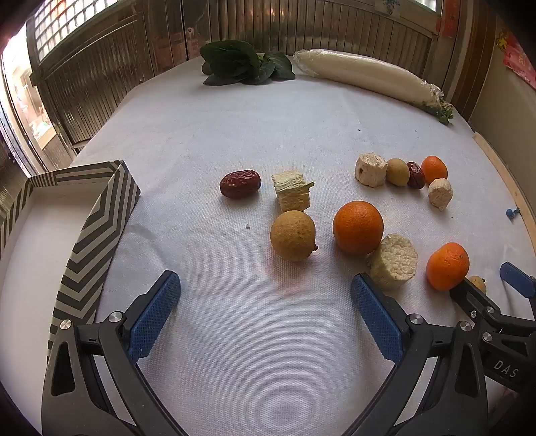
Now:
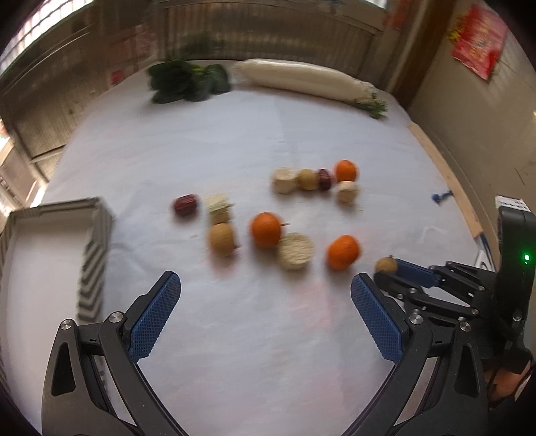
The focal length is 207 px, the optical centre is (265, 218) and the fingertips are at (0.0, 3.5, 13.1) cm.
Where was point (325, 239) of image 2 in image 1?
[422, 250]
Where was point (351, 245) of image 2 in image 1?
[462, 255]
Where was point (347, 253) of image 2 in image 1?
[458, 266]
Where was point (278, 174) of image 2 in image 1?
[366, 159]
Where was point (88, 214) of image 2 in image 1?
[106, 182]
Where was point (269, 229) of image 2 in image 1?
[366, 225]
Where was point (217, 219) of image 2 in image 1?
[289, 204]
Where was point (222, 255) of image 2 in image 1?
[290, 260]
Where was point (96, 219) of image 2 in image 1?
[111, 186]
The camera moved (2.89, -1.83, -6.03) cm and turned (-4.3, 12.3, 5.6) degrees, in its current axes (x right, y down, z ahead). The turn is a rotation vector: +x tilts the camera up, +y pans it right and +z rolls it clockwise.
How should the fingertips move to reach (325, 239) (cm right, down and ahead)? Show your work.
In image 1: (422, 250)
Lens distortion: too large to triangulate
Estimated depth ≈ 20.5 cm
Right of the camera ≈ 6.2 cm
Down from the camera ≈ 2.2 cm
Offset = (right, down, depth) − fingertips = (6.2, 2.2, 20.5) − (0.0, 3.5, 13.1) = (6.2, -1.3, 7.4) cm
Would the fingertips close on that exact spot? no
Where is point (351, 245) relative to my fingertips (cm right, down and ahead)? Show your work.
In image 1: (462, 255)
Lens distortion: too large to triangulate
Estimated depth ≈ 17.1 cm
Right of the camera ≈ 7.6 cm
Down from the camera ≈ 2.3 cm
Offset = (right, down, depth) − fingertips = (7.6, 2.3, 17.1) − (0.0, 3.5, 13.1) = (7.6, -1.2, 4.0) cm
Would the fingertips close on that exact spot? no
